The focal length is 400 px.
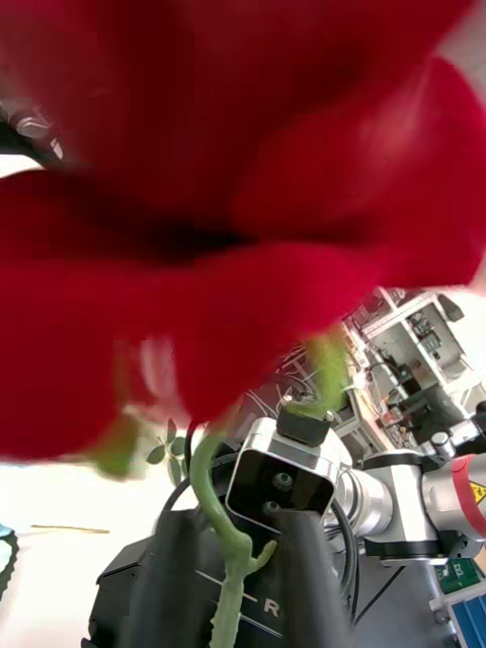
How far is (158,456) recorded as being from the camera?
2.204 ft

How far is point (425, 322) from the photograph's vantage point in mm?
5293

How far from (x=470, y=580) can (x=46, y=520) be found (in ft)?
16.079

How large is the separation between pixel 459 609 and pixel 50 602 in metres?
4.864

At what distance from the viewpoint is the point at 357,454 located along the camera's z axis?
4.836 m

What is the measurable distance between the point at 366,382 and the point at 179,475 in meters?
2.989

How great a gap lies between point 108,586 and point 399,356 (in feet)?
18.488

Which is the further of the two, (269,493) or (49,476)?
(49,476)

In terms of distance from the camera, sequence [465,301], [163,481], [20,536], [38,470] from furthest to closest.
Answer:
[465,301], [163,481], [38,470], [20,536]

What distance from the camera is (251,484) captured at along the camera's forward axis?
0.180 metres

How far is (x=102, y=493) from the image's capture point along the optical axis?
1.763ft

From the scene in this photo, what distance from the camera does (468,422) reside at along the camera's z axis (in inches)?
77.18

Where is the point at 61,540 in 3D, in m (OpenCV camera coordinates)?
(-0.206, 0.249, 0.452)

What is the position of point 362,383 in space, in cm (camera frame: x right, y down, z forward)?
(101.8, 49.3, 330.9)

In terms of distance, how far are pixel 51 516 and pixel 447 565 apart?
16.707 feet

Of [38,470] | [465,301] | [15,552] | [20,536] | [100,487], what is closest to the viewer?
[15,552]

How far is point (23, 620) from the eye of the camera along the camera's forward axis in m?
0.377

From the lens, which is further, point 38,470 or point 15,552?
point 38,470

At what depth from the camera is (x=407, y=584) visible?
3.749 m

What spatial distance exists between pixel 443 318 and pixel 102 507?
217.19 inches

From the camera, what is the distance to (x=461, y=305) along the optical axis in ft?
16.999

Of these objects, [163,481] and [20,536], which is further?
[163,481]

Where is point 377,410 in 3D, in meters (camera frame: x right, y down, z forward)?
(1.072, 0.681, 3.117)
